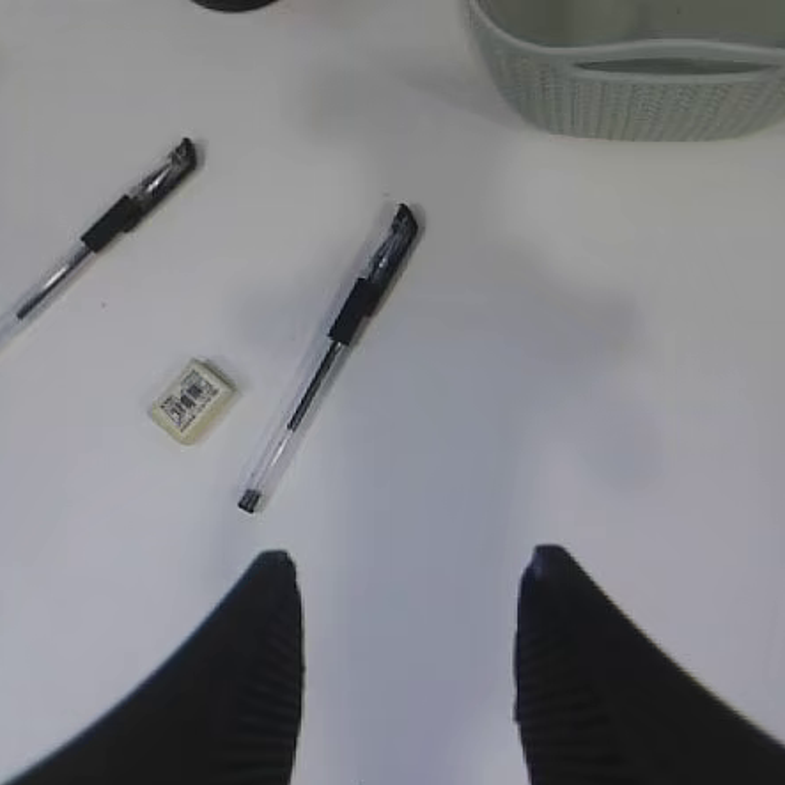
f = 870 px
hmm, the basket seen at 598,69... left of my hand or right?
Right
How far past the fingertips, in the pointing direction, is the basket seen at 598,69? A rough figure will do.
Roughly 0.22 m
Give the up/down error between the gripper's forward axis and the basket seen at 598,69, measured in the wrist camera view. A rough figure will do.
0.05 m up
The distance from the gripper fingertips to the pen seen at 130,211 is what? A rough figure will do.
Roughly 0.33 m
